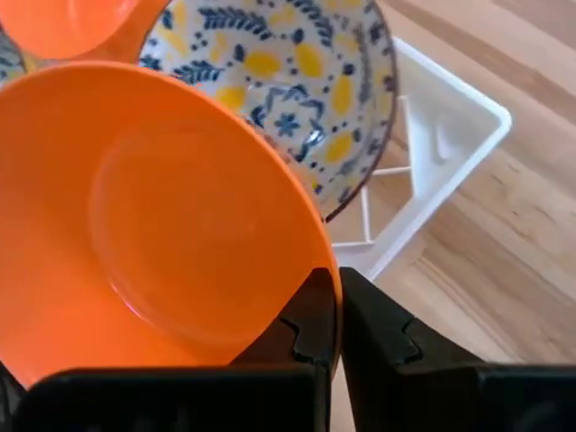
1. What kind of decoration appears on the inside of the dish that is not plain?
Blue and yellow floral motifs
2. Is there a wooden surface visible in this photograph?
Yes, there is.
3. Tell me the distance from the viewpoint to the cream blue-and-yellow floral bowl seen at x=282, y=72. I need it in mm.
195 mm
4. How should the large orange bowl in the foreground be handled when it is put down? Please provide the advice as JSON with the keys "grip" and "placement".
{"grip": "Keep a steady hold on the rim without squeezing excessively.", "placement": "Lower it slowly onto a clear, level area and release it only once it is fully supported."}
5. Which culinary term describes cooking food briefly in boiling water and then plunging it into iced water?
Blanching
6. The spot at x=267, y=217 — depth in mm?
127 mm
